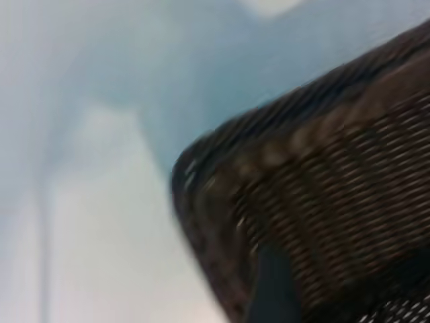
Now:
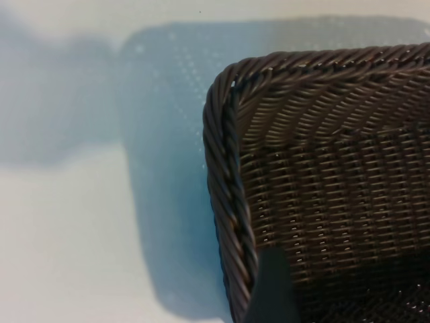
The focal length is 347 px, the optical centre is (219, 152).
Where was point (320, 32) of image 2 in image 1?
out of view
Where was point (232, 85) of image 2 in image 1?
moved
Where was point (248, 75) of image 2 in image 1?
moved
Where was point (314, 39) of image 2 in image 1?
out of view
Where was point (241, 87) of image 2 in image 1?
moved
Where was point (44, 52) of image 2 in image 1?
out of view
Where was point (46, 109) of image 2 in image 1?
out of view
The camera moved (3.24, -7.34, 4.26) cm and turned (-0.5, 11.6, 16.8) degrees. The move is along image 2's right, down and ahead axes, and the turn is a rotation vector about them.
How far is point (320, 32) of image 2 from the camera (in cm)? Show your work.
Same point in image 1: out of view, so can't triangulate
Depth ≈ 15.6 cm
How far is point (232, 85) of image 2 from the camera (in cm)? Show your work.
Same point in image 1: it moved, so can't triangulate
Depth ≈ 9.7 cm
